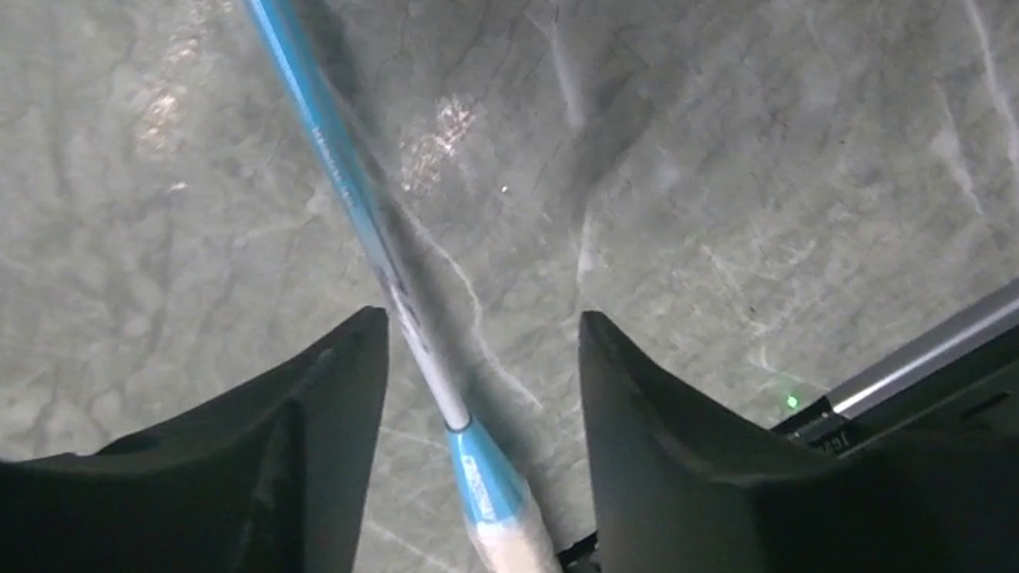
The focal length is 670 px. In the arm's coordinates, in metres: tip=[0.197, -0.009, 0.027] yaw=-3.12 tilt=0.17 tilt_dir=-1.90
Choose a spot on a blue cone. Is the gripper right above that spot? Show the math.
Blue cone: at (488, 473)
Where the gripper would land: (478, 253)
Error right in the picture ≈ -0.001 m
Error up in the picture ≈ -0.076 m
Picture right, in the arm's axes = (cos(yaw), sin(yaw)) = (cos(-3.12), sin(-3.12)) = (-1.000, -0.022)
Picture up, in the arm's axes = (-sin(yaw), cos(yaw)) = (0.022, -1.000)
Move = error right × picture right + error up × picture up = -0.001 × (-1.000, -0.022) + (-0.076) × (0.022, -1.000) = (-0.001, 0.076) m
New position = tip + move = (0.197, -0.009) + (-0.001, 0.076) = (0.196, 0.067) m
Length of the move = √((-0.001)² + 0.076²) = 0.076 m
Lined up (within 0.02 m)? 0.076 ≥ 0.02, so no
